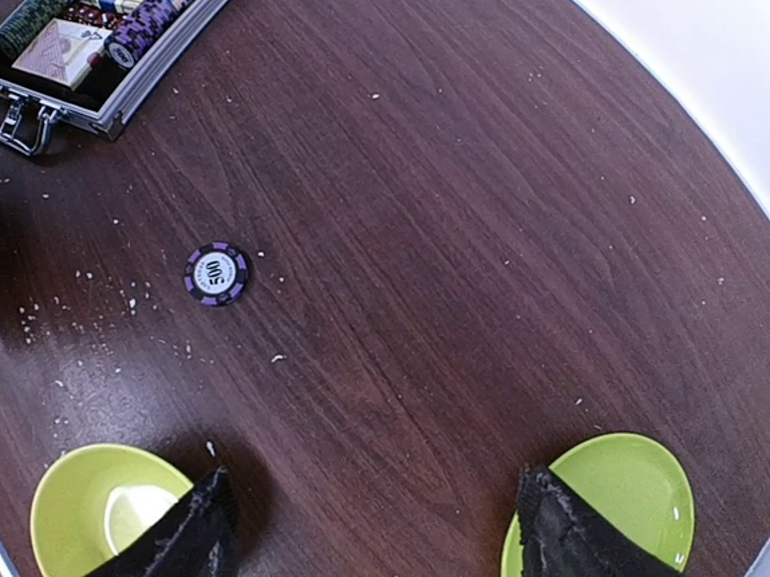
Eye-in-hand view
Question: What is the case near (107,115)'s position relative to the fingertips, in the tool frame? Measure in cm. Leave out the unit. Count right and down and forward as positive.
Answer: -19.3, -6.5, 23.2

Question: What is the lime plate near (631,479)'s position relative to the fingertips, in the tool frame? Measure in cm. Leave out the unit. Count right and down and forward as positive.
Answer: 17.3, 15.2, 10.2

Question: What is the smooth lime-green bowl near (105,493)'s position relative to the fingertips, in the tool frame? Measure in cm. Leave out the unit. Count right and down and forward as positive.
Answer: -15.7, 12.4, 7.1

